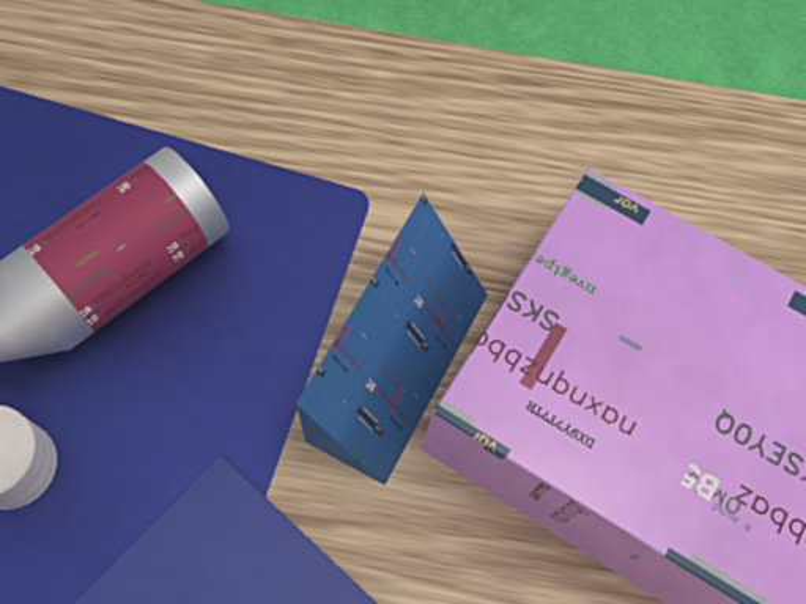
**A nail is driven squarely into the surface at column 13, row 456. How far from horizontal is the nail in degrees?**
approximately 90°

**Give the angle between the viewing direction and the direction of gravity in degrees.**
approximately 22°

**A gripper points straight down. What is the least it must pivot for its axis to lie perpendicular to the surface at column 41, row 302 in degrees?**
approximately 30°

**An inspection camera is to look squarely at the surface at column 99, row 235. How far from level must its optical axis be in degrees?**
approximately 81°

